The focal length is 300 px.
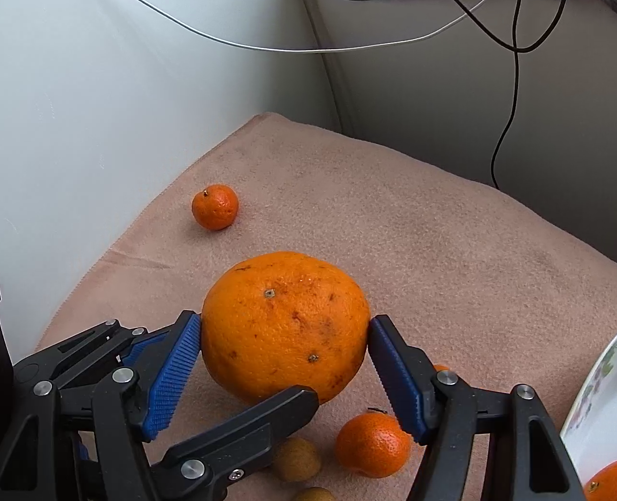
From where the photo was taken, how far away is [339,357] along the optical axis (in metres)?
0.10

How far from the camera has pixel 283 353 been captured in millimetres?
97

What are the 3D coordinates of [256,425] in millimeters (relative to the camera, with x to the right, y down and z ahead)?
(-15, 54, 77)

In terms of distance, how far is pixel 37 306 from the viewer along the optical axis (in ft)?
0.69

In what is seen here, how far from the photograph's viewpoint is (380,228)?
0.21 m

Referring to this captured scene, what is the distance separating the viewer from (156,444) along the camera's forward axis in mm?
152

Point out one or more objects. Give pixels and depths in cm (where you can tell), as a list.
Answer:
- small mandarin (215, 206): 23.0 cm
- plate (605, 379)
- pink blanket (448, 227): 19.0 cm

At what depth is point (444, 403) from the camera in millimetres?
67

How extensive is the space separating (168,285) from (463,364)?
226 millimetres

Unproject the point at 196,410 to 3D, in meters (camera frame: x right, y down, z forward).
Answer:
(-0.071, 0.107, 0.164)

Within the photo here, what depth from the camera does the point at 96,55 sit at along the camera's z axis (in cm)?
16.3

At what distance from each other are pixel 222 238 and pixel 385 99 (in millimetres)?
292

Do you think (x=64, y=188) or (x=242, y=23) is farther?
(x=242, y=23)

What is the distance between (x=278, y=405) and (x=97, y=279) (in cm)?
27.0

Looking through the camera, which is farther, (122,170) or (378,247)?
(122,170)

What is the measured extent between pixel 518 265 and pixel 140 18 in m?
0.37

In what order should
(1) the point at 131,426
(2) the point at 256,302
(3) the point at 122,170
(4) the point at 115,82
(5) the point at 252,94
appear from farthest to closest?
(5) the point at 252,94, (3) the point at 122,170, (4) the point at 115,82, (2) the point at 256,302, (1) the point at 131,426

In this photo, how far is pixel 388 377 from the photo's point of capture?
3.63 inches
